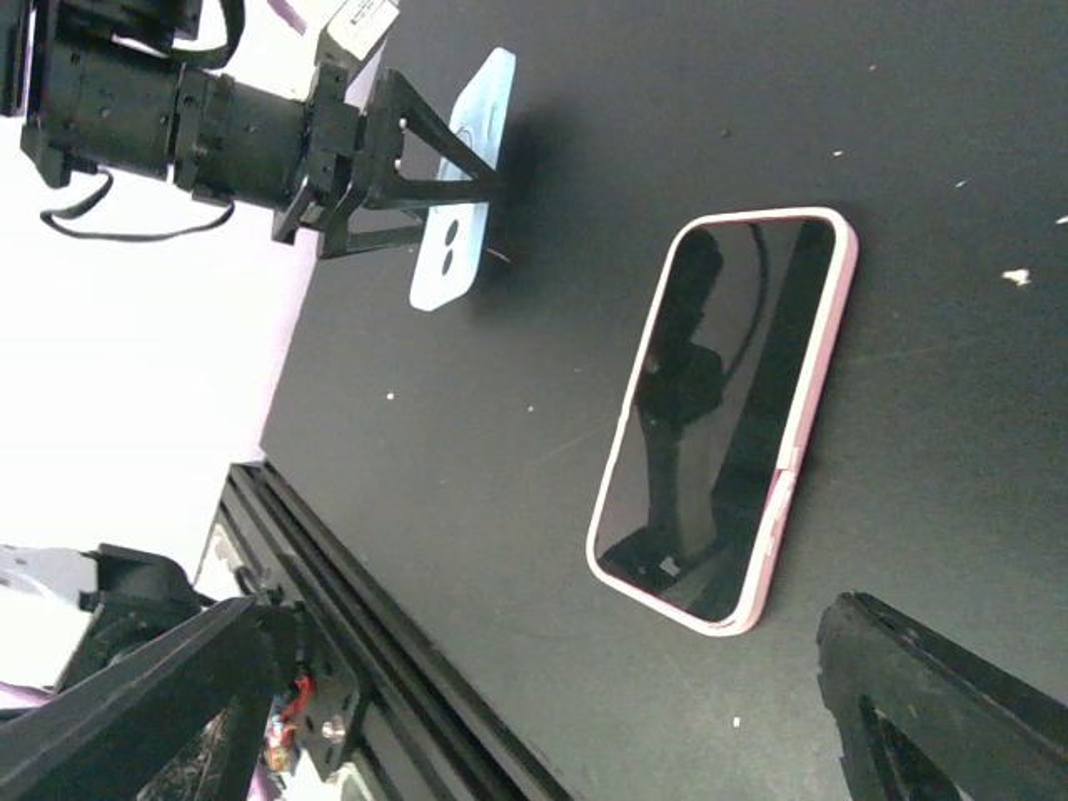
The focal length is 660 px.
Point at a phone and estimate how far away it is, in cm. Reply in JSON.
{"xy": [731, 357], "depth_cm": 24.0}
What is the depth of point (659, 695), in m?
0.242
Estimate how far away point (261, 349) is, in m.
0.705
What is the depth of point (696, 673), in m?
0.233
